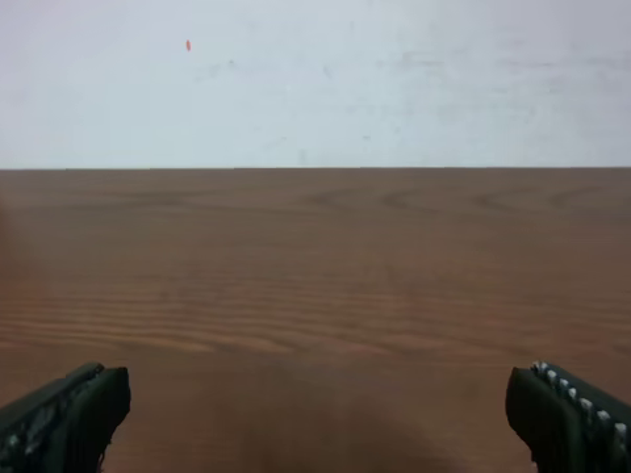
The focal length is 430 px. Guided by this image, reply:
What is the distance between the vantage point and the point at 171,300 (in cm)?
38.0

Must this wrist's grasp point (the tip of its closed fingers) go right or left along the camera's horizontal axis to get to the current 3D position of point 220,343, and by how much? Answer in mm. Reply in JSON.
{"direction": "left", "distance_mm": 75}

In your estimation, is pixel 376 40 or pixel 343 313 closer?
pixel 343 313

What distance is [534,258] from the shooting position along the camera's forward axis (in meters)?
0.417

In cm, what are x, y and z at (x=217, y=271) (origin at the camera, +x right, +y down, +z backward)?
(-9.5, 3.4, -41.5)

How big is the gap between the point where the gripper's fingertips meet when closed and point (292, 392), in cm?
21.1

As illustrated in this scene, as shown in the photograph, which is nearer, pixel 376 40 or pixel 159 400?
pixel 159 400

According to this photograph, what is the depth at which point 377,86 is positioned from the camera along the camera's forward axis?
0.558 m

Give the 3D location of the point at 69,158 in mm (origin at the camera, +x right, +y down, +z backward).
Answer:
(-369, -117, -641)

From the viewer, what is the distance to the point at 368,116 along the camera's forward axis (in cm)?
57.8

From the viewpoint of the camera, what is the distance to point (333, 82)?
55.9 cm

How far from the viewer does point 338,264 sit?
41.9 centimetres

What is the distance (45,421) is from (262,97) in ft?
1.801

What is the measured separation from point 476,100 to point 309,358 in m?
0.421

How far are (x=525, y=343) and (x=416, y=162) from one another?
340 mm

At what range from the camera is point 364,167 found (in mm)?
616

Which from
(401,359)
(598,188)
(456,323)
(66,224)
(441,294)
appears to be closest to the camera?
(401,359)

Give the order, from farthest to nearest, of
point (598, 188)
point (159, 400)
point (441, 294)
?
point (598, 188) > point (441, 294) > point (159, 400)

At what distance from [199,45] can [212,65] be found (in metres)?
0.028

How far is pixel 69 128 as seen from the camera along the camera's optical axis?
0.617m

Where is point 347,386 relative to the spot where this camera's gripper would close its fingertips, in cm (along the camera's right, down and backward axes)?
(2.2, 7.0, -19.9)

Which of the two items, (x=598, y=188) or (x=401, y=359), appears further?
(x=598, y=188)

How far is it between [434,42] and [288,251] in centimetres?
32.3

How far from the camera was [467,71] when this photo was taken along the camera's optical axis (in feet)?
1.775

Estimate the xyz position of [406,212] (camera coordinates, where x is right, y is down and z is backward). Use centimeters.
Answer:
(10.8, -2.9, -50.4)

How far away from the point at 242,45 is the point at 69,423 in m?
0.545

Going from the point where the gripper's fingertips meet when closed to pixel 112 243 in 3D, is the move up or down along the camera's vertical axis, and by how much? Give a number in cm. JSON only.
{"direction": "up", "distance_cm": 2.6}
